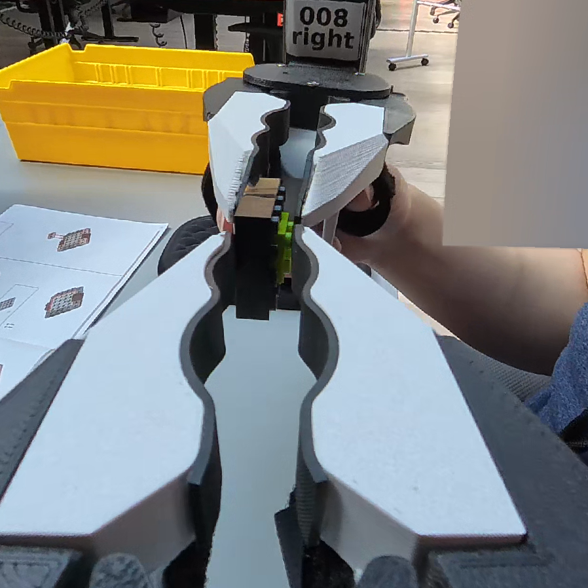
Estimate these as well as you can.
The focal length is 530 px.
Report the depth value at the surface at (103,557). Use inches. 2.5 inches
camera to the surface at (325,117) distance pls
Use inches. 8.4 inches
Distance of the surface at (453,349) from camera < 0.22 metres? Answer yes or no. yes
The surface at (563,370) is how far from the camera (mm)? 292 millimetres
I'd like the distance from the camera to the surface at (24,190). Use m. 0.579 metres
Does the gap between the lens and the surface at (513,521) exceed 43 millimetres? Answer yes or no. yes
